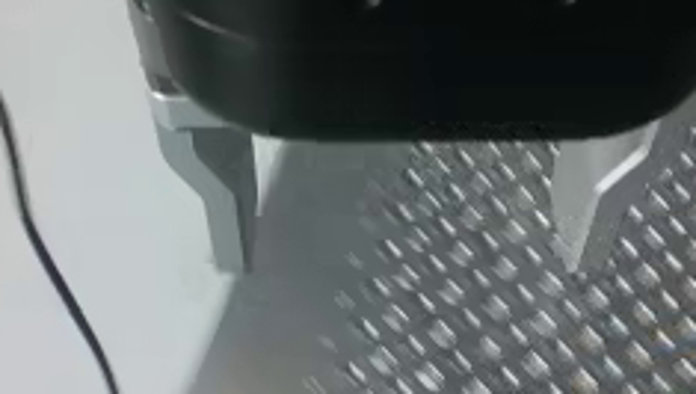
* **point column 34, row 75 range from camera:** 43 centimetres.
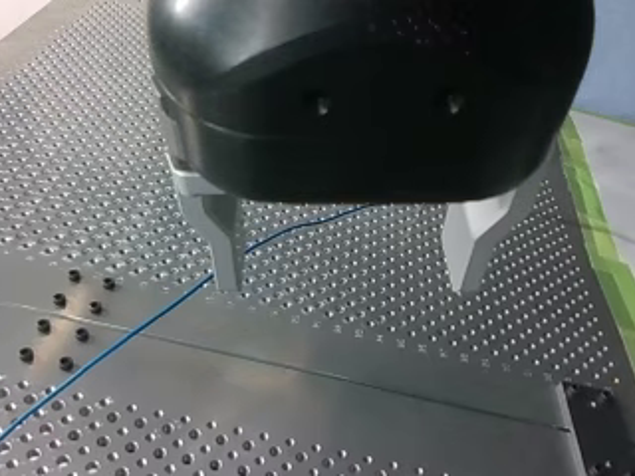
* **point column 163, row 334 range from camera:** 50 centimetres.
